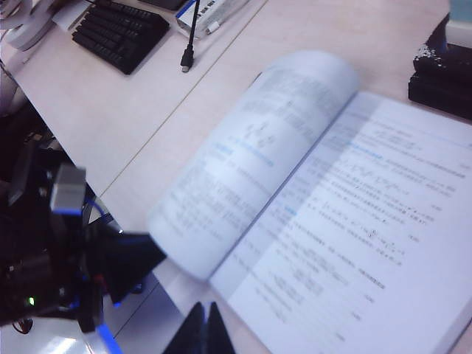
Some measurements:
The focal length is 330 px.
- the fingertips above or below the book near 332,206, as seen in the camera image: below
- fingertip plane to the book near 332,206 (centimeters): 19.4
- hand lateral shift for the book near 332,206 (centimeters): right: 9.1
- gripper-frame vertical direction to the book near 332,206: down
